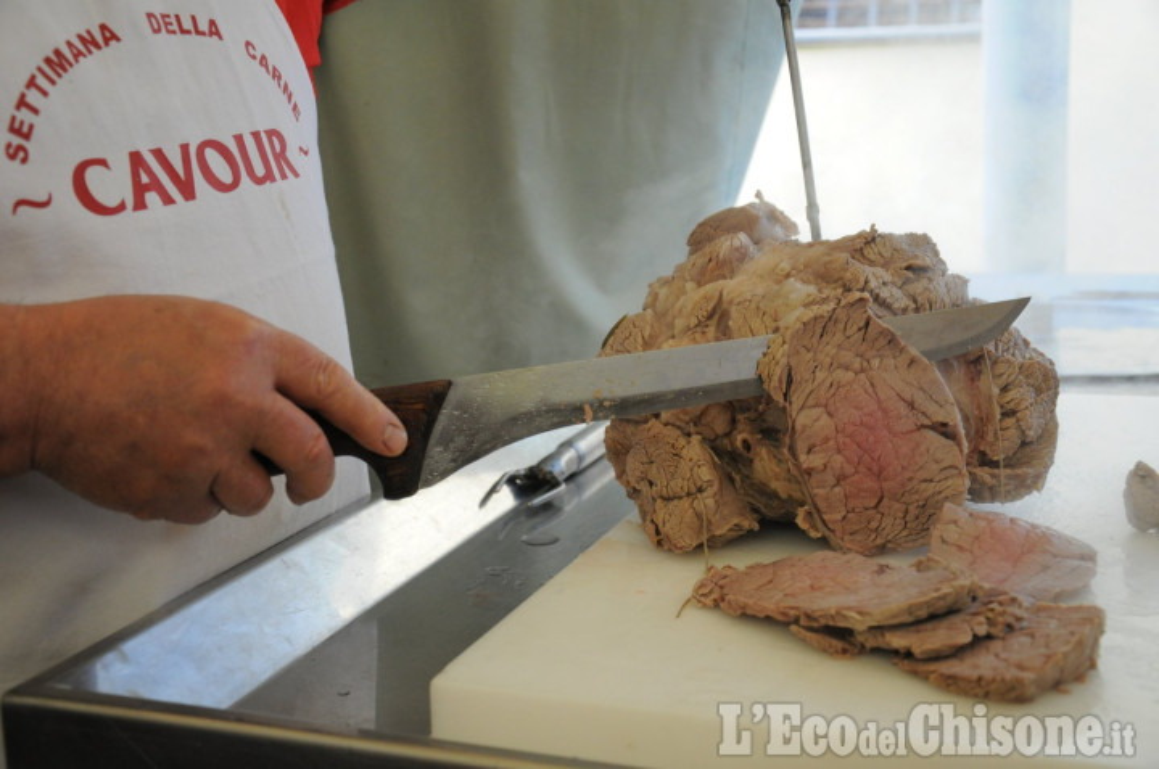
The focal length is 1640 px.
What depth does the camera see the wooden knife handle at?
~77.5 cm
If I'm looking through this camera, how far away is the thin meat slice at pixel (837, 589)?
~75.7 cm
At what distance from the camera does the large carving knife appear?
~81.7 cm
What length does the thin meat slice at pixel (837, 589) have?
~12.9 cm
